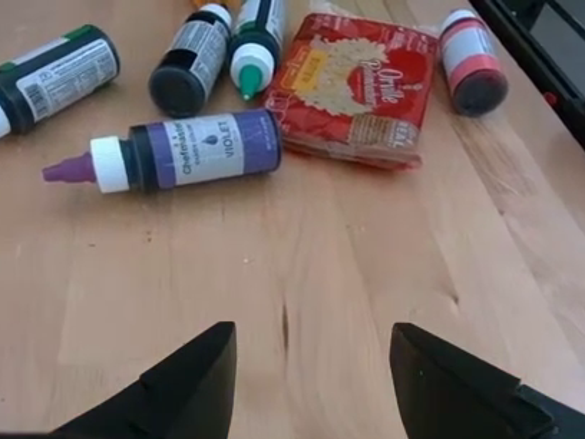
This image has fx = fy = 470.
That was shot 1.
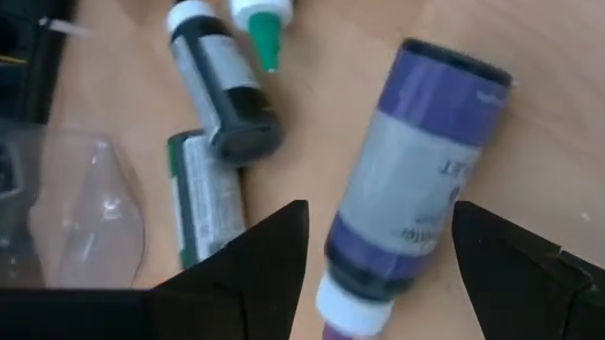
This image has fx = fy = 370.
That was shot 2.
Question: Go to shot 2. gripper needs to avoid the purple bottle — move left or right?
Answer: Left

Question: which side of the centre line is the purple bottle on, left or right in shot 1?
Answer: Left

